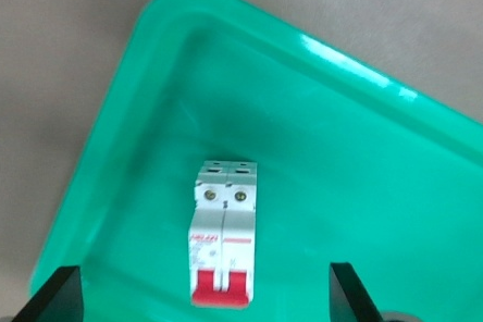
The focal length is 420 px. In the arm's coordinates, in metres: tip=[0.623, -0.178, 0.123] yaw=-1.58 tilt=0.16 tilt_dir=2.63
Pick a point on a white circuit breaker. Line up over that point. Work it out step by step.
White circuit breaker: at (222, 230)
Where the gripper would land: (223, 186)
Gap right in the image ~ 0.001 m
Gap up in the image ~ -0.016 m
Image right, in the arm's axes = (cos(yaw), sin(yaw)) = (cos(-1.58), sin(-1.58)) = (-0.009, -1.000)
Image up, in the arm's axes = (-sin(yaw), cos(yaw)) = (1.000, -0.009)
Move = gap right * image right + gap up * image up = 0.001 * (-0.009, -1.000) + (-0.016) * (1.000, -0.009) = (-0.016, -0.001) m
New position = tip + move = (0.623, -0.178) + (-0.016, -0.001) = (0.607, -0.179) m
Distance to move = sqrt((-0.016)**2 + (-0.001)**2) = 0.016 m
Already lined up (within 0.02 m)? 0.016 < 0.02, so yes
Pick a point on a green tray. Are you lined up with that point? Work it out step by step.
Green tray: at (454, 222)
Where the gripper would land: (223, 186)
Gap right in the image ~ 0.152 m
Gap up in the image ~ -0.044 m
Image right, in the arm's axes = (cos(yaw), sin(yaw)) = (cos(-1.58), sin(-1.58)) = (-0.009, -1.000)
Image up, in the arm's axes = (-sin(yaw), cos(yaw)) = (1.000, -0.009)
Move = gap right * image right + gap up * image up = 0.152 * (-0.009, -1.000) + (-0.044) * (1.000, -0.009) = (-0.045, -0.152) m
New position = tip + move = (0.623, -0.178) + (-0.045, -0.152) = (0.578, -0.330) m
Distance to move = sqrt((-0.045)**2 + (-0.152)**2) = 0.159 m
Lined up (within 0.02 m)? 0.159 >= 0.02, so no
